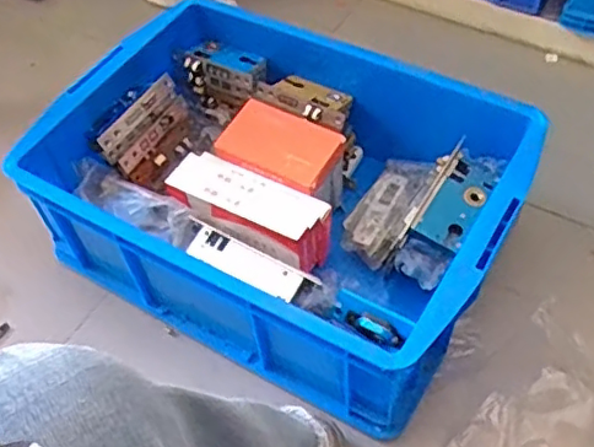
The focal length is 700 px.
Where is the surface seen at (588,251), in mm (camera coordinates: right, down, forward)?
(342, 32, 824)

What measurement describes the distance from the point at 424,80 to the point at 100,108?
38.5cm

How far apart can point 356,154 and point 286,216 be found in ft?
0.694

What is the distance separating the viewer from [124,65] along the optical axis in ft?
2.764

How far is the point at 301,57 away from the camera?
0.886 metres

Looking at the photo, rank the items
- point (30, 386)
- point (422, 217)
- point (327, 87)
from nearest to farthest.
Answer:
point (30, 386), point (422, 217), point (327, 87)

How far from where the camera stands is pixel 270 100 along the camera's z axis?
0.876m

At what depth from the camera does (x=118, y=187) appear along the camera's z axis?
31.56 inches

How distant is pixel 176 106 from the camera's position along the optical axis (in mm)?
848

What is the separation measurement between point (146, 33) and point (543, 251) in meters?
0.548

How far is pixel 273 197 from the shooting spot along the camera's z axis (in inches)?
30.49

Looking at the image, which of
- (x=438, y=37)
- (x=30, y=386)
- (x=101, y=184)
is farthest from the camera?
(x=438, y=37)

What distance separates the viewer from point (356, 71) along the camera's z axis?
2.839ft

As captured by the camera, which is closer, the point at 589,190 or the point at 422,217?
the point at 422,217

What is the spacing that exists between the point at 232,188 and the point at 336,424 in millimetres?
275

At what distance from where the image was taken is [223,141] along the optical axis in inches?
32.73

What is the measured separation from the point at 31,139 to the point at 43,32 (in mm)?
449

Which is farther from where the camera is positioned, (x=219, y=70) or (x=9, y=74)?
(x=9, y=74)

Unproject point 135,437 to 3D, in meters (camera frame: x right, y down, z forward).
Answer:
(-0.063, 0.084, 0.272)

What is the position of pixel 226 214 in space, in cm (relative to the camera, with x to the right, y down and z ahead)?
(-7.7, -1.0, 76.3)

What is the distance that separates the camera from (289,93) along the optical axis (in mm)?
881

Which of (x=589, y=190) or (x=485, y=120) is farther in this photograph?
(x=589, y=190)

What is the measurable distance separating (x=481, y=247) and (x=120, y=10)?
84.0 cm
